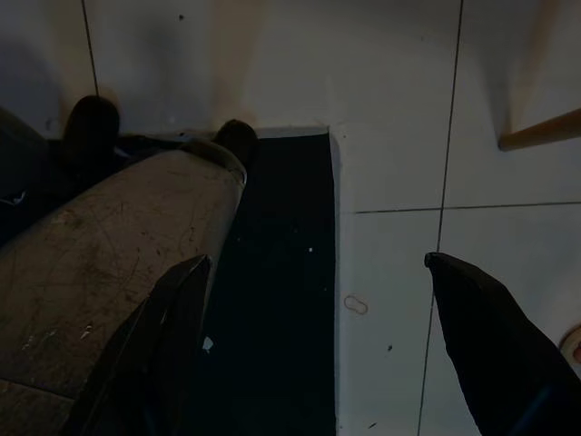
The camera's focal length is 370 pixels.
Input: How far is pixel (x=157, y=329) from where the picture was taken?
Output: 3.0 in.
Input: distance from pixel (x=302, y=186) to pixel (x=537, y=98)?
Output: 18.0 in.
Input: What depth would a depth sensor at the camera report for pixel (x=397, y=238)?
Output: 27.4 in.
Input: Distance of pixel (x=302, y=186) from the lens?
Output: 25.7 in.
